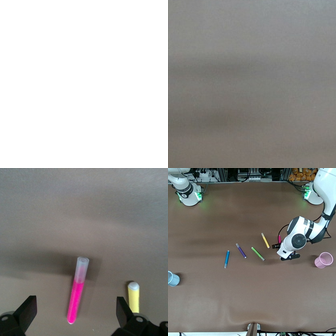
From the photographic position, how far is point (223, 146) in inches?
24.91

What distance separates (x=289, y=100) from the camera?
0.606 meters

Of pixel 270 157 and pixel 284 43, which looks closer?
pixel 284 43

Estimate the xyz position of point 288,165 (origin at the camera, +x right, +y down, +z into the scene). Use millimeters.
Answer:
(77, 168, 636)

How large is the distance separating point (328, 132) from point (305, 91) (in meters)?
0.097

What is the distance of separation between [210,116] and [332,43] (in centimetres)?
27.5

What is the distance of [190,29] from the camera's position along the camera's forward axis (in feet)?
1.920

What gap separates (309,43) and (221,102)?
0.673 ft

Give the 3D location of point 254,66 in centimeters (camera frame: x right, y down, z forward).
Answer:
(0.5, -3.4, 59.5)

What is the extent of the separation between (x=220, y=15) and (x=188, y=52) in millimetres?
93

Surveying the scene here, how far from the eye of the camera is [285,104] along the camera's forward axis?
60.8 cm

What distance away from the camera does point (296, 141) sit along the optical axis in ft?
2.049

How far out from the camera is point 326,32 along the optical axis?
1.890 ft

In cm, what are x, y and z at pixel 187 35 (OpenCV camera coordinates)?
(-12.1, -9.0, 58.8)

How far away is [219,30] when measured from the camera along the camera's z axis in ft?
1.915

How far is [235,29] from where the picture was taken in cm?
58.2

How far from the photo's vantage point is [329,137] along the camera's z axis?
61.9cm

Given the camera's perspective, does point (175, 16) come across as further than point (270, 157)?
No

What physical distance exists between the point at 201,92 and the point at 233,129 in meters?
0.097

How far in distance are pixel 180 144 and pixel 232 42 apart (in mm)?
234
